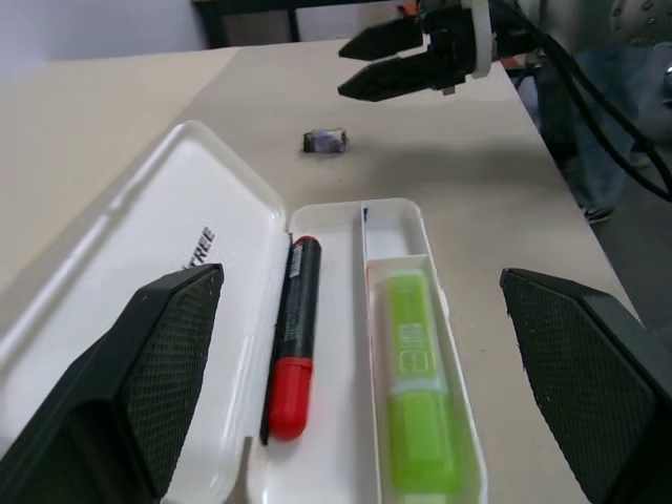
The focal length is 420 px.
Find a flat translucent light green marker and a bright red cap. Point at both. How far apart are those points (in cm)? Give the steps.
Flat translucent light green marker: pixel (417, 382), depth ~ 17.2 cm
Bright red cap: pixel (290, 399), depth ~ 17.2 cm
Gap across the image ~ 5.3 cm
Depth gap = 17.2 - 17.2 = 0.0 cm
Total distance = sqrt(gap across the image**2 + depth gap**2) = sqrt(5.3**2 + 0.0**2) = 5.3 cm
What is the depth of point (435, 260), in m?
0.256
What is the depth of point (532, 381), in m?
0.088
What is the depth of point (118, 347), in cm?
6.4
